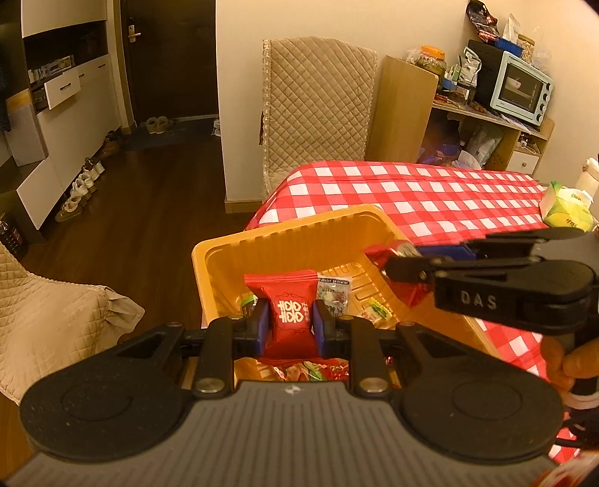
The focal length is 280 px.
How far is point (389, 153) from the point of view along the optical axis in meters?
1.165

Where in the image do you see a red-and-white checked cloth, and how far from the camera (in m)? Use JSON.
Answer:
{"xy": [431, 199], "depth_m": 0.465}

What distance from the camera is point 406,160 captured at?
41.19 inches

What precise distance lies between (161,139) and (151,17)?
130.5cm

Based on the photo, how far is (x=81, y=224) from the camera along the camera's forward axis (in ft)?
4.684

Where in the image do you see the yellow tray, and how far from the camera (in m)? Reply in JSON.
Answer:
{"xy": [232, 240], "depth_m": 0.271}

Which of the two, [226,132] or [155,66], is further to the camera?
[155,66]

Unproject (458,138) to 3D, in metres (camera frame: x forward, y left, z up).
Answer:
(1.189, -0.849, 0.505)

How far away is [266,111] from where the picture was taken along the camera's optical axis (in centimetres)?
95.8

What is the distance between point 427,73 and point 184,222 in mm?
1382

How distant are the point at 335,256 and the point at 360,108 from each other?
2.952 ft

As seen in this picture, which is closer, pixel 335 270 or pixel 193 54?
pixel 335 270

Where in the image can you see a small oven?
[520, 88]

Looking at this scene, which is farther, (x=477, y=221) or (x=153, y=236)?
(x=153, y=236)

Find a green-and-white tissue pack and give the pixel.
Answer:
(567, 208)

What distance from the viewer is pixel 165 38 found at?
197.1 cm

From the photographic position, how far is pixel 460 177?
0.538 metres

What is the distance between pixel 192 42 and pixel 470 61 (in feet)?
7.647

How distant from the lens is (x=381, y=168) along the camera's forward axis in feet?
1.698

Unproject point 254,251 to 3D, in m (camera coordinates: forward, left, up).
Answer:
(0.283, 0.040, -0.014)

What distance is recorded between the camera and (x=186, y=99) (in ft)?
8.053
